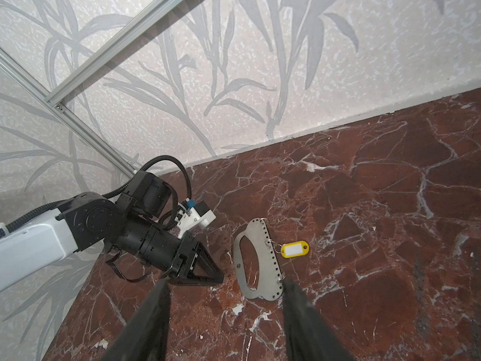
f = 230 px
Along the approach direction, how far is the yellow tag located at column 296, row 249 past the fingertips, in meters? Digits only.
0.225

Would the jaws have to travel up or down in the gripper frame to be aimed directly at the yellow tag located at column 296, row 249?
down

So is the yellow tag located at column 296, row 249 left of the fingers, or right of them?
right

